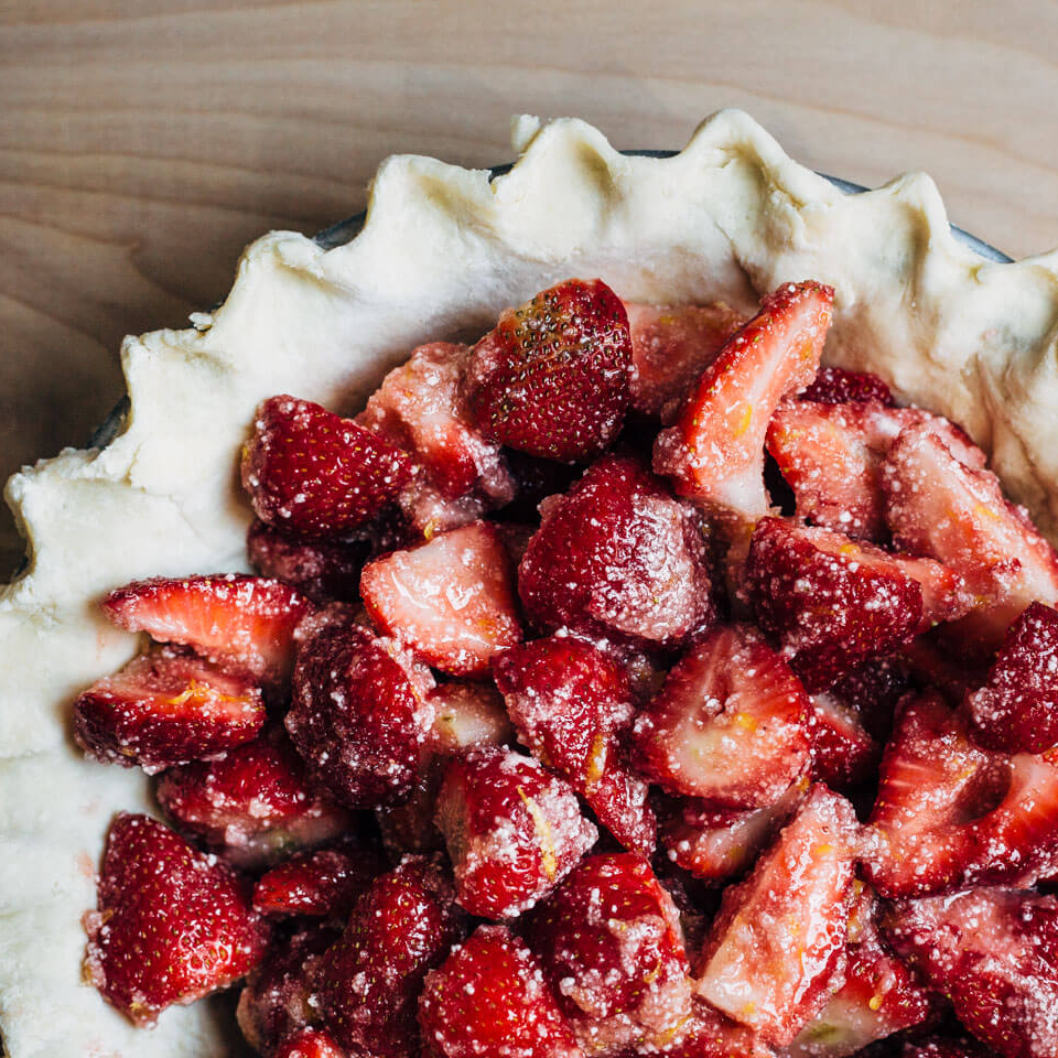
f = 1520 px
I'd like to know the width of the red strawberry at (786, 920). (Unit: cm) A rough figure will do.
About 2 centimeters across.
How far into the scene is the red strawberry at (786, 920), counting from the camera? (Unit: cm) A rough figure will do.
I'd estimate 26 centimeters.
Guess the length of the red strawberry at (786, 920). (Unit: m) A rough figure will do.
It's 0.04 meters long.
